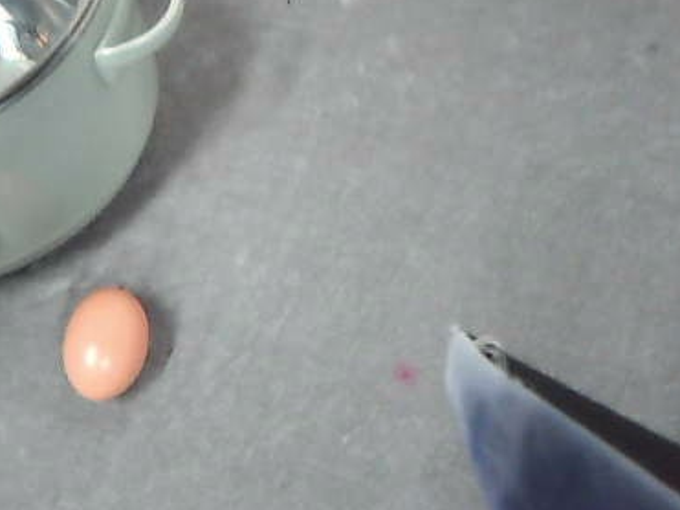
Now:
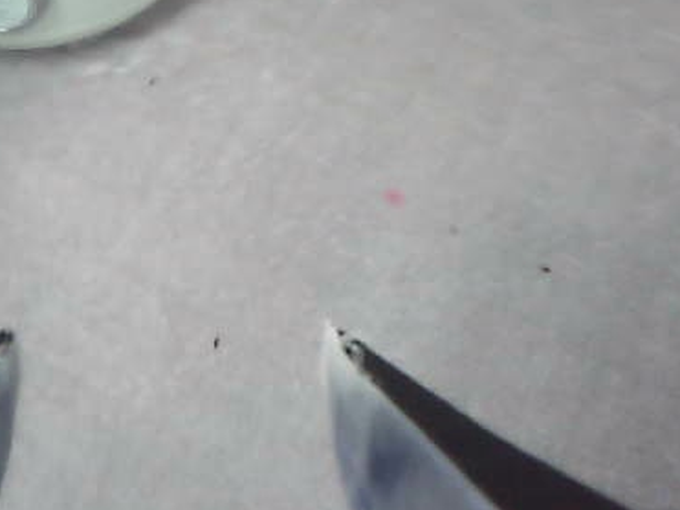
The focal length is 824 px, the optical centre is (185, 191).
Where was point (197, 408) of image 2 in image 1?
out of view
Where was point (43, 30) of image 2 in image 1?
out of view
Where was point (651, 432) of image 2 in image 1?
out of view
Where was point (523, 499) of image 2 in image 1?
on the gripper
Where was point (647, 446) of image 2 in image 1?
out of view
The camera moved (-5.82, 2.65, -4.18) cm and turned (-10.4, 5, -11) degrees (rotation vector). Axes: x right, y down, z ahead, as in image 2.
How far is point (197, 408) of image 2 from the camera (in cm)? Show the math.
Match in image 1: out of view, so can't triangulate
Depth by eye ~ 41.9 cm
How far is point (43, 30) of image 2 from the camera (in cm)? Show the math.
Match in image 1: out of view, so can't triangulate
Depth by eye ~ 45.8 cm
